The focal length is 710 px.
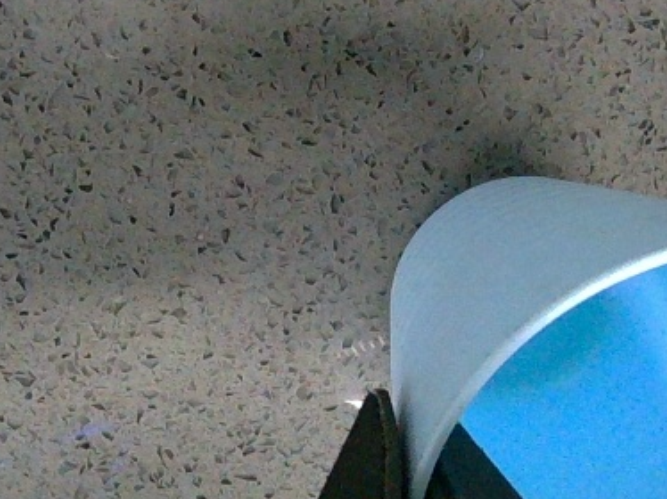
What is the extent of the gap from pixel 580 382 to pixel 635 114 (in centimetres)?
6.5

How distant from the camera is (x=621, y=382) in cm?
15.5

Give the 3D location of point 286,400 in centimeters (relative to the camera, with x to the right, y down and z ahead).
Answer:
(-1.1, 3.5, 16.3)

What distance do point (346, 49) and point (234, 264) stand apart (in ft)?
0.178

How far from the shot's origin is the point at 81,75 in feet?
0.501

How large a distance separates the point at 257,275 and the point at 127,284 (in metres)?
0.029

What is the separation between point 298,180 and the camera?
0.160 m

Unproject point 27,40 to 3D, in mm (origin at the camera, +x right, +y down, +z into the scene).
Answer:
(-65, -44, 151)

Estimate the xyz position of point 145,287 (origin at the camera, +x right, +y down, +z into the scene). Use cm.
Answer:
(-4.2, 0.9, 15.7)

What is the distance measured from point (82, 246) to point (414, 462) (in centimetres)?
10.0

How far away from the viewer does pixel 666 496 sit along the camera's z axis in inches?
5.02

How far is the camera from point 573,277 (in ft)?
0.254

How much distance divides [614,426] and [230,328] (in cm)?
8.5

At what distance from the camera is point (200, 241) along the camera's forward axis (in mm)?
158

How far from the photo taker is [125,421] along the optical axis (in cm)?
15.9

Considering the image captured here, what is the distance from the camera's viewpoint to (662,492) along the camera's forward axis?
0.422 feet

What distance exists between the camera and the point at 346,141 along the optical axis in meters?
0.161

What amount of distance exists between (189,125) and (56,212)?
0.113 feet
